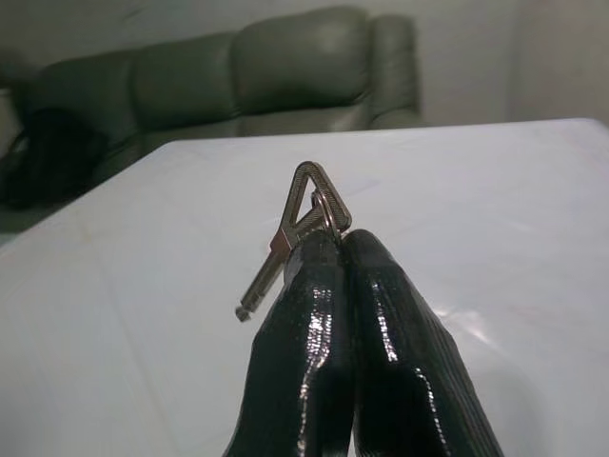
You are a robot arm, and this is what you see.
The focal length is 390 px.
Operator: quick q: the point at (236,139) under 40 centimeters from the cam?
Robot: no
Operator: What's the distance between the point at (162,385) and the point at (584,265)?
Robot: 31.7 centimeters
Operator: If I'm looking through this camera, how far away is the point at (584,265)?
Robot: 29.0 centimeters
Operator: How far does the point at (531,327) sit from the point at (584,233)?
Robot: 13.7 centimeters
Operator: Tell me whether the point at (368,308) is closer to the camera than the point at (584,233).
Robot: yes
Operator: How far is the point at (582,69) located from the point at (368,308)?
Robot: 113.0 centimeters
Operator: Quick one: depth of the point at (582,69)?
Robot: 90.8 centimeters
